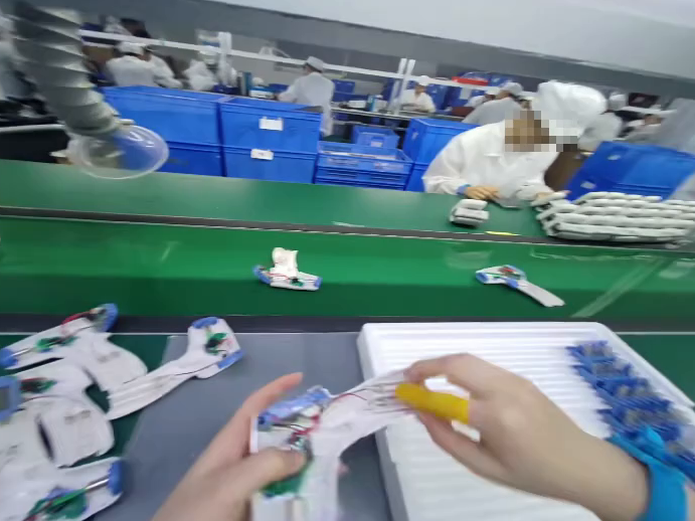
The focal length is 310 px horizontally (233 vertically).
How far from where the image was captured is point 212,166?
1.985 metres

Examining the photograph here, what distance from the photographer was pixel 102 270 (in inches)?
36.47

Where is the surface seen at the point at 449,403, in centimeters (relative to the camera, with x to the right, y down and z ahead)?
(6.3, 11.9, 20.7)

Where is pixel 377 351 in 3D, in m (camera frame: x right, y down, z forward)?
(0.037, 0.153, 0.414)

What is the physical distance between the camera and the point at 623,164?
236.3cm

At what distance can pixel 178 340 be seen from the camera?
0.413 metres

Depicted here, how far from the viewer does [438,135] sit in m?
1.906

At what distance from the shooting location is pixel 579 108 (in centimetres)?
84.4

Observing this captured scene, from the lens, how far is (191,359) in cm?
39.2

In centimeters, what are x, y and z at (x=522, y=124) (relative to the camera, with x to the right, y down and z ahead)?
(61.2, -63.6, 106.5)

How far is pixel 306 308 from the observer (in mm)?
601

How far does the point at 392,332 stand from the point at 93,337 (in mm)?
378

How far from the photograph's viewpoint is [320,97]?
10.251ft
